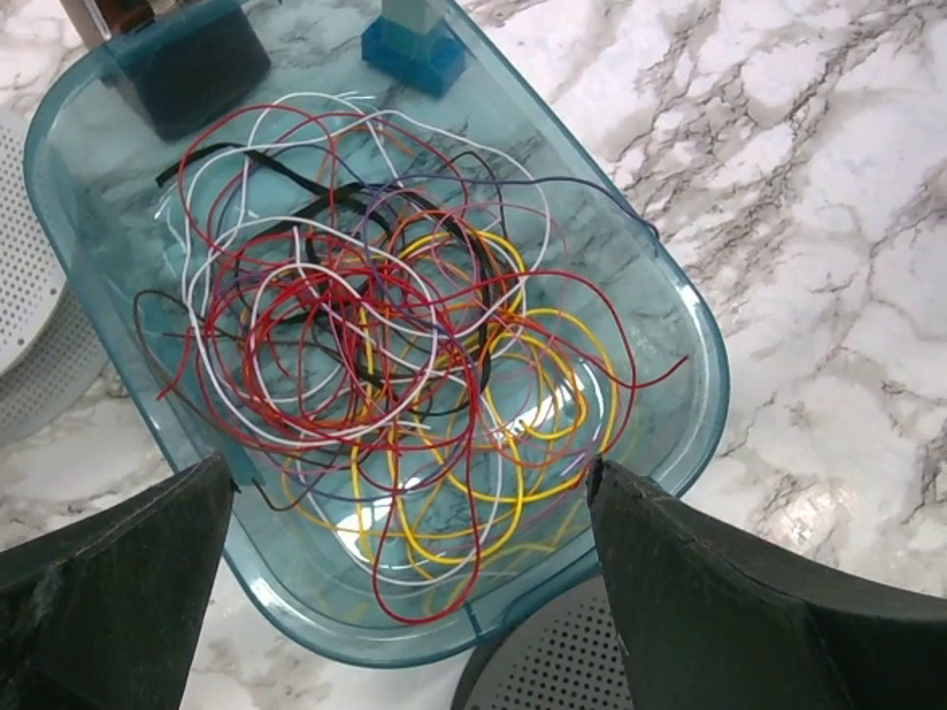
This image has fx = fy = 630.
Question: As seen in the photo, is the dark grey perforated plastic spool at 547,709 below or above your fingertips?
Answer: Below

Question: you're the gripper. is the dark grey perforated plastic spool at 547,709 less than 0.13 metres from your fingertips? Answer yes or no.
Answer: No

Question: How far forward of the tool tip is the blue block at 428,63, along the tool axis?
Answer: Roughly 13.7 inches

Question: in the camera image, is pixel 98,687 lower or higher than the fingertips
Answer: Lower

